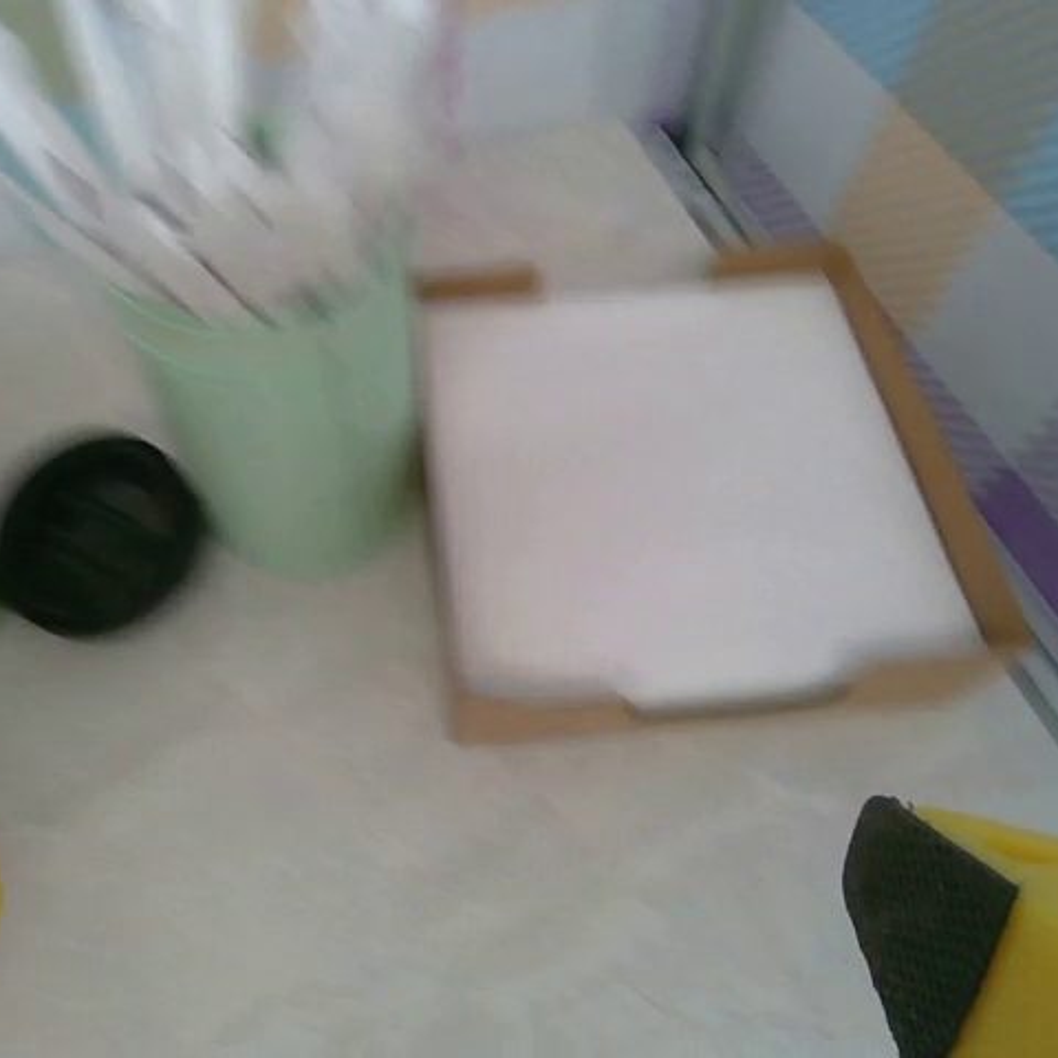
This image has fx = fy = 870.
(1) From the camera's view, is the claim 'the mint tumbler is not right of the loose round black lid' mistaken?
Solution: yes
(2) If this image had been mistakenly mirrored left-to-right, on which side of the mint tumbler would the loose round black lid appear, right or left?
Solution: right
